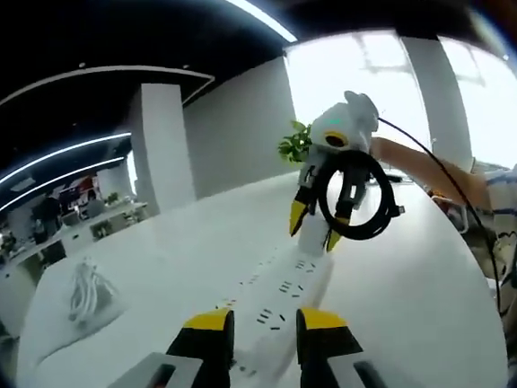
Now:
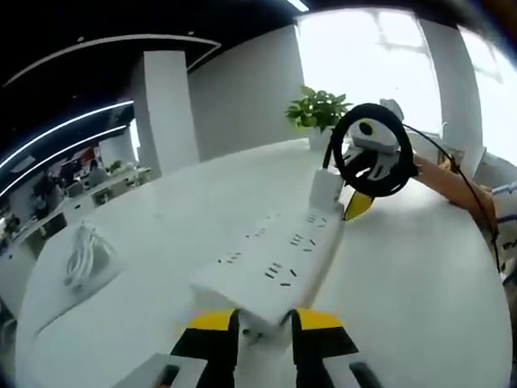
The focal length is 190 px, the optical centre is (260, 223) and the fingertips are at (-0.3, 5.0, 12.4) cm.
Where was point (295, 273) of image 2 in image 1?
[284, 318]
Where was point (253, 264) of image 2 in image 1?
[247, 308]
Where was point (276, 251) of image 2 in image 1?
[267, 298]
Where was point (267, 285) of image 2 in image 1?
[258, 329]
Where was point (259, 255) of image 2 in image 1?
[252, 301]
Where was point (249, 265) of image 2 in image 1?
[244, 309]
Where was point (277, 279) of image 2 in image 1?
[268, 324]
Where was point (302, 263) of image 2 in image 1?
[291, 308]
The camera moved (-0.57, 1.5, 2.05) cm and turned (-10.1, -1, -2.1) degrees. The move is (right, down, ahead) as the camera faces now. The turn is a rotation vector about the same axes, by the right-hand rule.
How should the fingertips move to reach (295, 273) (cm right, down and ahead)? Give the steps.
In image 1: (284, 318)
Lens distortion: too large to triangulate
Depth by eye ≈ 14.1 cm
Right of the camera ≈ 2.7 cm
Down from the camera ≈ 3.9 cm
Offset = (right, down, depth) − fingertips = (2.7, 3.9, 14.1) − (-0.3, 5.0, 12.4) = (3.0, -1.1, 1.7) cm
Would closing now pinch that exact spot? no
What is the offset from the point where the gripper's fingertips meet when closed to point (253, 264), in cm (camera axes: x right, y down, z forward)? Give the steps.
In image 1: (247, 308)
Lens distortion: small
Corrected for the turn = (247, 308) rotated by (10.1, 1, 2.1) degrees = (249, 270)
Shift in y = 270 − 264 = 6 px, too small to triangulate
Depth by eye ≈ 14.6 cm
Right of the camera = (x − centre x) × depth ÷ focal length = (253 − 260) × 14.6 ÷ 190 = -0.5 cm
Down from the camera = (y − centre y) × depth ÷ focal length = (264 − 223) × 14.6 ÷ 190 = 3.2 cm
Offset = (right, down, depth) − fingertips = (-0.5, 3.2, 14.6) − (-0.3, 5.0, 12.4) = (-0.2, -1.8, 2.2) cm
Would closing now pinch that exact spot? no
